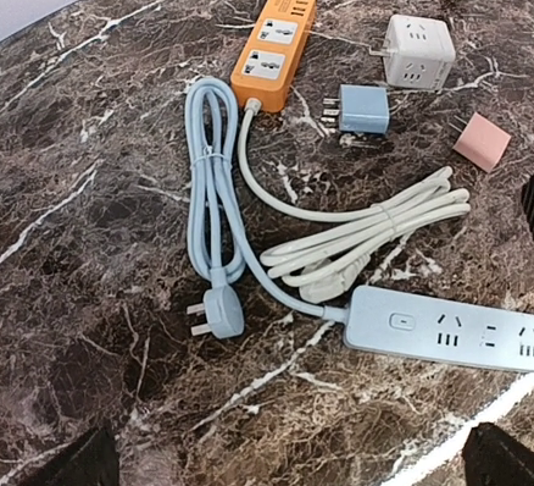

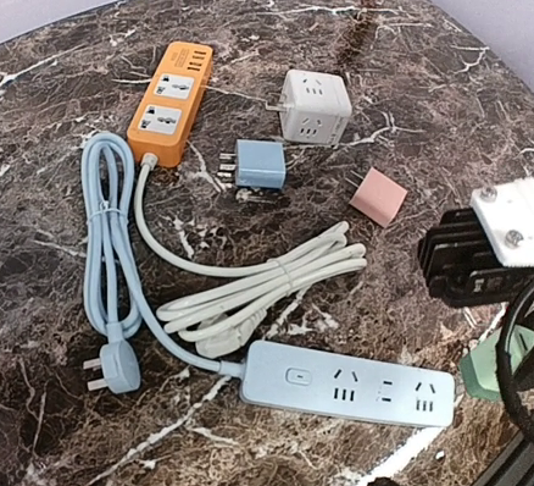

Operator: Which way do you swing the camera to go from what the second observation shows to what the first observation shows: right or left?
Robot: Left.
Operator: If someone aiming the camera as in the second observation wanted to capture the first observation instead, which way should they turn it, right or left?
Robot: Left.
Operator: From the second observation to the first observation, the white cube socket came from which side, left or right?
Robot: Left.
